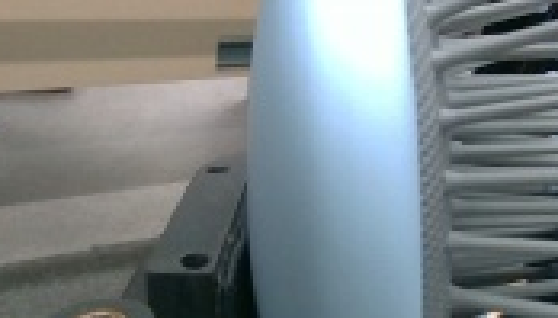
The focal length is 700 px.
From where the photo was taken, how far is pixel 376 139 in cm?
6.6

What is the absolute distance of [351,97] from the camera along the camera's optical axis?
0.067m

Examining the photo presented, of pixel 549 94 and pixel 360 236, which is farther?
pixel 549 94

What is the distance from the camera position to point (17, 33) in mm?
1254

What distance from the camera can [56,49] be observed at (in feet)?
4.254

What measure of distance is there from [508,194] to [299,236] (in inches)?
1.26

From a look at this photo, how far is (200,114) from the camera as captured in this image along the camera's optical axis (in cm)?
201.5

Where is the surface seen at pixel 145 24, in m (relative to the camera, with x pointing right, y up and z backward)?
(-0.248, 0.254, -1.342)

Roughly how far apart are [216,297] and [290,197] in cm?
1.5

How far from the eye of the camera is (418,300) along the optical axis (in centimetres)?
6.7

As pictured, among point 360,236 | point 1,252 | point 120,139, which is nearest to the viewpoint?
point 360,236

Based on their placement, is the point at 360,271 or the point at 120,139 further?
the point at 120,139

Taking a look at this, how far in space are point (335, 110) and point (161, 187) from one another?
1.616m

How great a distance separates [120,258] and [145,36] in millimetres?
440

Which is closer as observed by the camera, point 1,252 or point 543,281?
point 543,281

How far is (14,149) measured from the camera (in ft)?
5.668

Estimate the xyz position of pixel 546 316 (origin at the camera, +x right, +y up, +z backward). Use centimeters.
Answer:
(3.1, -1.8, -7.8)

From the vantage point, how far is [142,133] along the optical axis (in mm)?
1872

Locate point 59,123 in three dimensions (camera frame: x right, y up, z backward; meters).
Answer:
(-0.567, 0.091, -1.862)

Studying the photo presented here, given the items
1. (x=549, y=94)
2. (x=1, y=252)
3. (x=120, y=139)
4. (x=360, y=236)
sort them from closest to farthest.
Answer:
(x=360, y=236) → (x=549, y=94) → (x=1, y=252) → (x=120, y=139)

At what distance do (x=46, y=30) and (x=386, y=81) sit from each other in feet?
4.240

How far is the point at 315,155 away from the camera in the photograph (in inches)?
2.65
